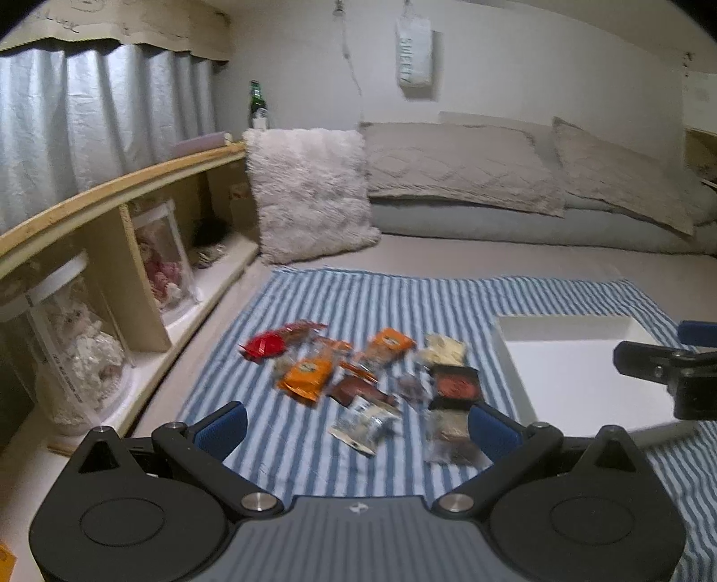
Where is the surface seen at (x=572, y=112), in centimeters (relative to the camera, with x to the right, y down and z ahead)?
(96.3, -96.4, 102.9)

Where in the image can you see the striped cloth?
[359, 300]

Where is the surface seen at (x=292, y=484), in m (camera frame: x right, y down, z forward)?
(-0.070, 0.169, 0.324)

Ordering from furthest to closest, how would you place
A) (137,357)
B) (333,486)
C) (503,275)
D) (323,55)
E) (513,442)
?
(323,55)
(503,275)
(137,357)
(333,486)
(513,442)

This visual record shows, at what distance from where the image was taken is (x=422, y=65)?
37.25 inches

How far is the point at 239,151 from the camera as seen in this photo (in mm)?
724

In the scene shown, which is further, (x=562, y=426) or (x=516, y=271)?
(x=516, y=271)

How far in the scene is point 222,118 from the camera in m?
1.18

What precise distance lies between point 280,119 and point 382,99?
0.44m

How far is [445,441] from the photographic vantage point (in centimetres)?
35.7

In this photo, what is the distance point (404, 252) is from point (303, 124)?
79.1 cm

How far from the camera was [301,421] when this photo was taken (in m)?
0.41

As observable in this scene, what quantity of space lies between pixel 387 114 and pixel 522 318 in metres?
1.08

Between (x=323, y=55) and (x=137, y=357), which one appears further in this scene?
(x=323, y=55)

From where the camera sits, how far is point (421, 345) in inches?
22.39

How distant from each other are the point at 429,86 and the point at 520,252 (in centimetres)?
78.8

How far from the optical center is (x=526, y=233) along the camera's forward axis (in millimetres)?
1003

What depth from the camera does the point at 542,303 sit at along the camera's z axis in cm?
65.8

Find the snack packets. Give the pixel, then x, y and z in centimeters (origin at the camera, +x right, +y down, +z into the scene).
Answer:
(365, 385), at (1.0, 8.2, 46.0)
